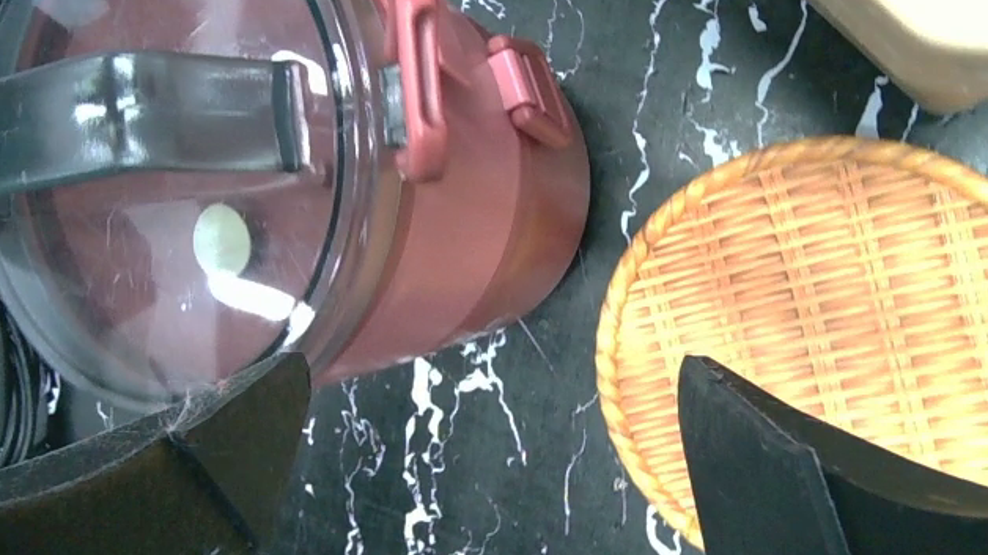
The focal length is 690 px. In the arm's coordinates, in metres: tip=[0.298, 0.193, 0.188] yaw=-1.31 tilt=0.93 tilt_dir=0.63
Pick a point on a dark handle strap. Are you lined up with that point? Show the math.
Dark handle strap: pixel (88, 117)
Going straight down, the gripper lands at: (658, 319)
Offset right in the picture ~ -0.066 m
Offset up in the picture ~ 0.052 m
Picture right, in the arm's axes = (cos(yaw), sin(yaw)) = (cos(-1.31), sin(-1.31)) = (0.258, -0.966)
Picture up, in the arm's axes = (-sin(yaw), cos(yaw)) = (0.966, 0.258)
Move = offset right * picture right + offset up * picture up = -0.066 * (0.258, -0.966) + 0.052 * (0.966, 0.258) = (0.033, 0.077) m
New position = tip + move = (0.298, 0.193) + (0.033, 0.077) = (0.331, 0.270) m
Distance to move = sqrt(0.033**2 + 0.077**2) = 0.084 m
Lined up (within 0.02 m)? 0.084 >= 0.02, so no
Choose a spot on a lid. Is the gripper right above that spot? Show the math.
Lid: pixel (167, 148)
Going straight down, the gripper lands at: (658, 319)
Offset right in the picture ~ -0.054 m
Offset up in the picture ~ 0.046 m
Picture right, in the arm's axes = (cos(yaw), sin(yaw)) = (cos(-1.31), sin(-1.31)) = (0.258, -0.966)
Picture up, in the arm's axes = (-sin(yaw), cos(yaw)) = (0.966, 0.258)
Move = offset right * picture right + offset up * picture up = -0.054 * (0.258, -0.966) + 0.046 * (0.966, 0.258) = (0.031, 0.064) m
New position = tip + move = (0.298, 0.193) + (0.031, 0.064) = (0.329, 0.257) m
Distance to move = sqrt(0.031**2 + 0.064**2) = 0.071 m
Lined up (within 0.02 m)? 0.071 >= 0.02, so no
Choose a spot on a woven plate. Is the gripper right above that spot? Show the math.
Woven plate: pixel (844, 266)
Going straight down, the gripper lands at: (658, 319)
Offset right in the picture ~ 0.072 m
Offset up in the picture ~ 0.022 m
Picture right, in the arm's axes = (cos(yaw), sin(yaw)) = (cos(-1.31), sin(-1.31)) = (0.258, -0.966)
Picture up, in the arm's axes = (-sin(yaw), cos(yaw)) = (0.966, 0.258)
Move = offset right * picture right + offset up * picture up = 0.072 * (0.258, -0.966) + 0.022 * (0.966, 0.258) = (0.040, -0.064) m
New position = tip + move = (0.298, 0.193) + (0.040, -0.064) = (0.338, 0.129) m
Distance to move = sqrt(0.040**2 + (-0.064)**2) = 0.075 m
Lined up (within 0.02 m)? 0.075 >= 0.02, so no
